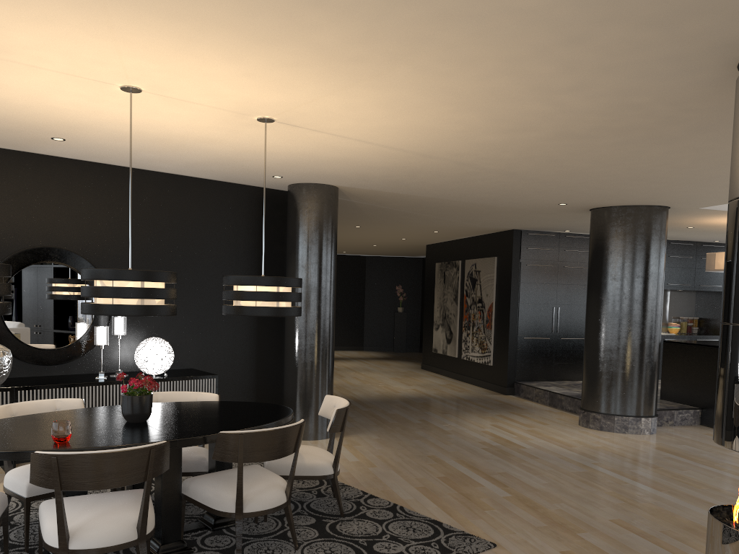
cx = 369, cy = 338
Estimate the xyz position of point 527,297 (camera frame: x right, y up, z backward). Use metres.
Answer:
(2.61, 0.67, -10.53)

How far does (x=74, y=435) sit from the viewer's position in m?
3.45

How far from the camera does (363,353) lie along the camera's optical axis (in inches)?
686

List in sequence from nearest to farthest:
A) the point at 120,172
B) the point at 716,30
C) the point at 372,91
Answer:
1. the point at 716,30
2. the point at 372,91
3. the point at 120,172

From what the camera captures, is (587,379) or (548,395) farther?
(548,395)

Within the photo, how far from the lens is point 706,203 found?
7276 mm

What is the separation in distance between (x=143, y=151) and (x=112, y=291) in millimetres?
2349

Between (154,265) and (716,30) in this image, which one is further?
(154,265)

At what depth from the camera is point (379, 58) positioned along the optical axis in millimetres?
3139

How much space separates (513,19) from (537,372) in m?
8.55

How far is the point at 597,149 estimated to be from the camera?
191 inches

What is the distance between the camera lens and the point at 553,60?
3.10 metres

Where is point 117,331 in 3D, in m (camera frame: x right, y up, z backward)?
(-2.31, 0.06, -5.85)

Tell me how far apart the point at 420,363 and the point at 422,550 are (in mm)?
11502

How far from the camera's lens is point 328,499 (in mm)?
4845

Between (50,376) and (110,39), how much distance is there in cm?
361

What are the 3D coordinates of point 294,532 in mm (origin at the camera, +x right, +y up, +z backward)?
(-457, -1179, -3857)

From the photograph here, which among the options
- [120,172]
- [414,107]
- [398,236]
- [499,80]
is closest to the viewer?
[499,80]

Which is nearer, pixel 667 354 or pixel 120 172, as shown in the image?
pixel 120 172

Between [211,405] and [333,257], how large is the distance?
2832 mm

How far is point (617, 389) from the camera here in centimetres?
772

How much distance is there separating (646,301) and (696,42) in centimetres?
517

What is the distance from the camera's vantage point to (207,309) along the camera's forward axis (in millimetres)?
6702
